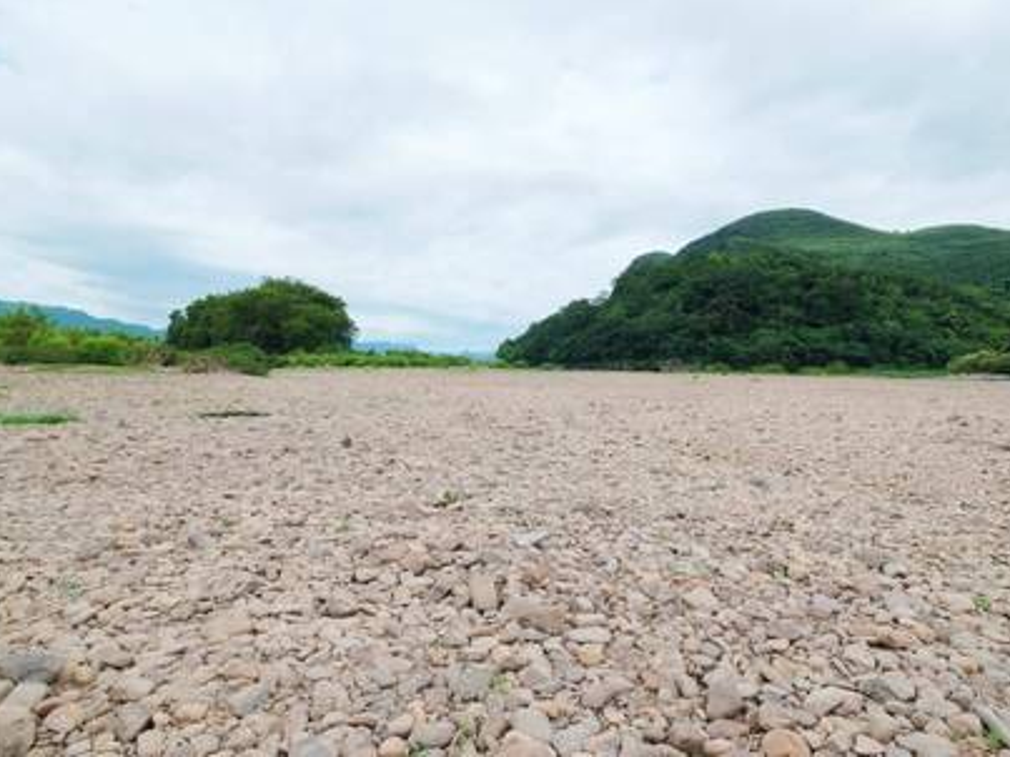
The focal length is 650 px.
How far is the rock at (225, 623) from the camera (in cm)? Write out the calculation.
Edges: (203, 628), (253, 621)
Actual span ≈ 31.1 cm
Span in the image = sqrt((253 - 203)^2 + (628 - 621)^2) = 50 px
Depth = focal length * actual span / span in the image = 650 * 31.1 / 50 = 404.3 cm
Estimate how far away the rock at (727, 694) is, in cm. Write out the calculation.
Edges: (721, 674), (721, 718)
Actual span ≈ 23.3 cm
Span in the image = 718 - 674 = 44 px
Depth = focal length * actual span / span in the image = 650 * 23.3 / 44 = 344.2 cm
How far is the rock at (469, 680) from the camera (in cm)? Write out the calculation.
Edges: (448, 680), (494, 680)
Actual span ≈ 25.1 cm
Span in the image = 494 - 448 = 46 px
Depth = focal length * actual span / span in the image = 650 * 25.1 / 46 = 354.7 cm
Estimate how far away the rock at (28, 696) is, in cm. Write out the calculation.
Edges: (1, 705), (49, 686)
Actual span ≈ 25.9 cm
Span in the image = sqrt((49 - 1)^2 + (705 - 686)^2) = 52 px
Depth = focal length * actual span / span in the image = 650 * 25.9 / 52 = 323.8 cm
